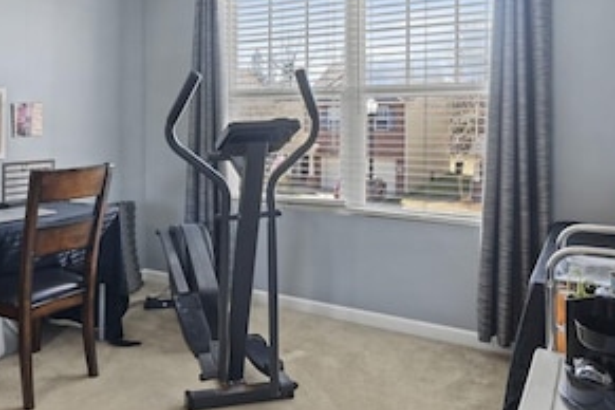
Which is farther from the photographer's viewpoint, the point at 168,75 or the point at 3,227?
the point at 168,75

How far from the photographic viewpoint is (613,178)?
3.04 m

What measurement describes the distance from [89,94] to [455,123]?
2.39 m

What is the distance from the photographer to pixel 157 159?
4261 millimetres

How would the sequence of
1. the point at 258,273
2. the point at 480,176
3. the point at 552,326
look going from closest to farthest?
the point at 552,326 → the point at 480,176 → the point at 258,273

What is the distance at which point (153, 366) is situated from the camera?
2.97 metres

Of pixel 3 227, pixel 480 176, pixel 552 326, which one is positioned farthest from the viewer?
pixel 480 176

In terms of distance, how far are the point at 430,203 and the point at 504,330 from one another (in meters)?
0.74

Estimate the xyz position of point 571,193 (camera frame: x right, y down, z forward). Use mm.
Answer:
(1278, -82, 3127)

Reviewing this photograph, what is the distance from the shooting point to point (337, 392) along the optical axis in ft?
9.24

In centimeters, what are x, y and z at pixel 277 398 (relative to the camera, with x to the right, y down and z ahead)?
(-15, 83, 271)

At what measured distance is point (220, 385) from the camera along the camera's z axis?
2.68 metres

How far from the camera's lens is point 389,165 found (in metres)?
3.59

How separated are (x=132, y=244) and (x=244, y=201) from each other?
182 centimetres

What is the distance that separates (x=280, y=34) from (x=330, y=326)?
6.09ft

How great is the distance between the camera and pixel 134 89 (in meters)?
4.21

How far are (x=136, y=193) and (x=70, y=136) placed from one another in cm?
74

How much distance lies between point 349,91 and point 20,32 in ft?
6.73

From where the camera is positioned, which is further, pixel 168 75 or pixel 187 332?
pixel 168 75

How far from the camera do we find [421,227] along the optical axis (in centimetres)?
349

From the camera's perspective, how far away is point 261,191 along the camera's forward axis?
8.65 ft

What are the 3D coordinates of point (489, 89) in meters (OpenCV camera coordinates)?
(0.92, -0.61, 3.13)

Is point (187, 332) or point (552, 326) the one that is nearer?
point (552, 326)
